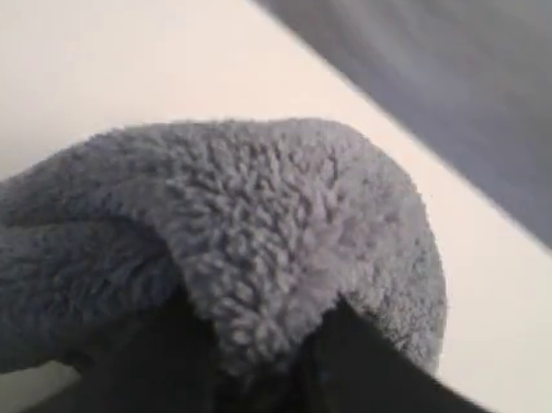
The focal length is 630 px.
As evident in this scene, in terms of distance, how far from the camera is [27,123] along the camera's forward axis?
400 mm

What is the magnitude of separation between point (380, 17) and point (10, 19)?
2.384 feet

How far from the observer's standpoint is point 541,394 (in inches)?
16.13

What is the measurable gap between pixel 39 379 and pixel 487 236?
31.2cm

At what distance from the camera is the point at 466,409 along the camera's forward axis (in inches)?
2.68

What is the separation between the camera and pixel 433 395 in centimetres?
7.1

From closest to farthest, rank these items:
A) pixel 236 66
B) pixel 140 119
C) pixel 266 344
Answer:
pixel 266 344 < pixel 140 119 < pixel 236 66

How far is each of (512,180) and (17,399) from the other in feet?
3.06

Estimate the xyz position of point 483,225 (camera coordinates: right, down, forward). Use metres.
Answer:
(0.149, 0.013, 0.470)

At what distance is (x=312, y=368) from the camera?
78 mm

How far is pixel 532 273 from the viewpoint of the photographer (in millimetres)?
459

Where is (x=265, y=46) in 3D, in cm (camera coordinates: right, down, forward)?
(-0.9, -13.0, 50.4)

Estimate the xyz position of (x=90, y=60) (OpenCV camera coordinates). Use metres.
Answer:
(-0.133, -0.104, 0.443)

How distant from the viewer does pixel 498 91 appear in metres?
1.00

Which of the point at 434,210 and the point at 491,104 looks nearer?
the point at 434,210

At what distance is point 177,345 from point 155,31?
0.43m

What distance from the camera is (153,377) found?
0.240 ft

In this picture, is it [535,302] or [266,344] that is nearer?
[266,344]

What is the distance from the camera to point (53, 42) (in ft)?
1.45

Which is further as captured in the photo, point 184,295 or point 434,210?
point 434,210

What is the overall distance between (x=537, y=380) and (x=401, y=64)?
74.6 cm

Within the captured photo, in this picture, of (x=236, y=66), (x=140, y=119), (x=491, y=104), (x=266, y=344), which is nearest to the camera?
(x=266, y=344)

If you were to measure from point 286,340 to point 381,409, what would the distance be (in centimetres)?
2.1
